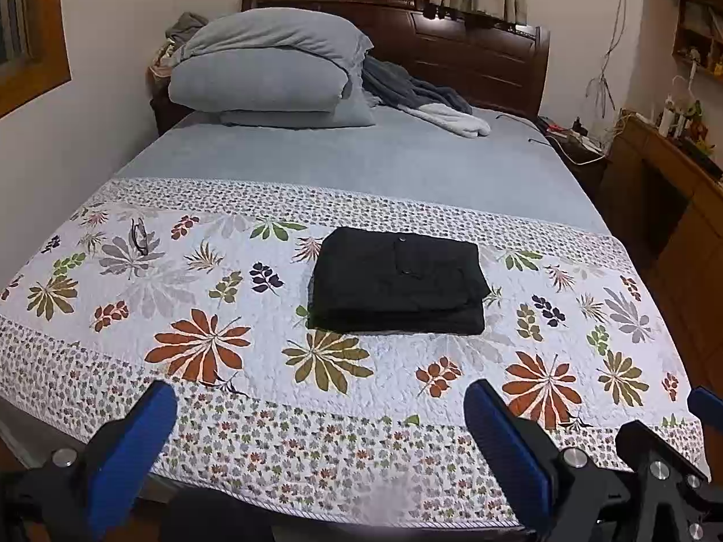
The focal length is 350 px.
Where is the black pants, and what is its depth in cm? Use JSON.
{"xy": [398, 280], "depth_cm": 63.9}
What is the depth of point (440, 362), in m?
0.584
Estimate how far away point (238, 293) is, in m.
0.690
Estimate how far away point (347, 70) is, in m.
1.143
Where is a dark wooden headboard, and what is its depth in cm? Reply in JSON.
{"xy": [479, 47], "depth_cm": 154.5}
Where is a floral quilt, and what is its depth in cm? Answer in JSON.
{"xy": [215, 312], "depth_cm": 65.0}
